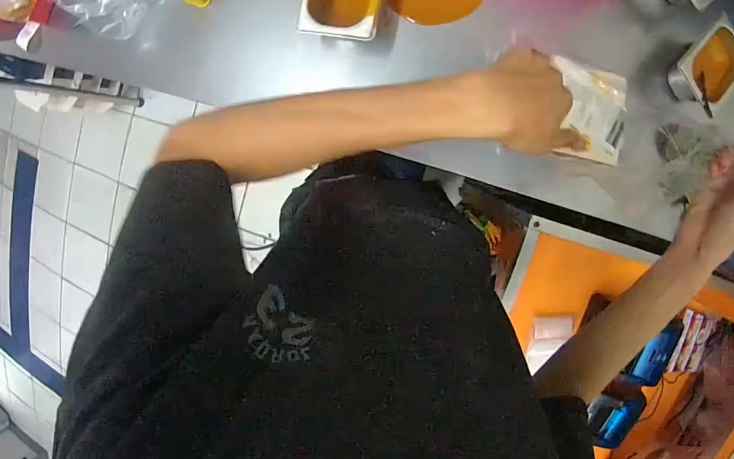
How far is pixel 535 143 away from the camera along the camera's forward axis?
0.31 m

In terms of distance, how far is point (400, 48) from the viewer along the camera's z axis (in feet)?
1.99

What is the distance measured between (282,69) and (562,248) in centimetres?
54.3

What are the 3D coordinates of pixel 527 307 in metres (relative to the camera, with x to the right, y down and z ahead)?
(0.262, 0.132, 0.641)

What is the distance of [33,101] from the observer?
1011 millimetres

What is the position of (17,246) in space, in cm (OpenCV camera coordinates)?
(-188.0, 17.1, 168.1)

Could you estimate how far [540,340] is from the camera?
63.8cm

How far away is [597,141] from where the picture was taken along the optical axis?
421 mm

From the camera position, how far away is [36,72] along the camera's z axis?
969mm

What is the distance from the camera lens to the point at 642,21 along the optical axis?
1.836 ft

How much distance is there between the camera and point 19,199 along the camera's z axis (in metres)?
1.63

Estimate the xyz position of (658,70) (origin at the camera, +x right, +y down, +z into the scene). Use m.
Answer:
(0.514, -0.253, 0.556)

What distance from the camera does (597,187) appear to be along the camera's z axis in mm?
574
